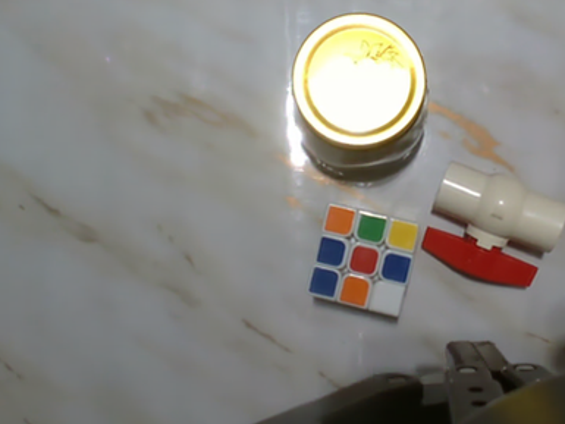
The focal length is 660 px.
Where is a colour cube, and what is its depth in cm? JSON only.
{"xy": [360, 276], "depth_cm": 37.6}
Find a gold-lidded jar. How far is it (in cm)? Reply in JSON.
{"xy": [357, 79], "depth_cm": 34.7}
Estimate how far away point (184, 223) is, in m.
0.431
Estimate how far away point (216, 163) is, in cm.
43.2
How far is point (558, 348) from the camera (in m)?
0.426
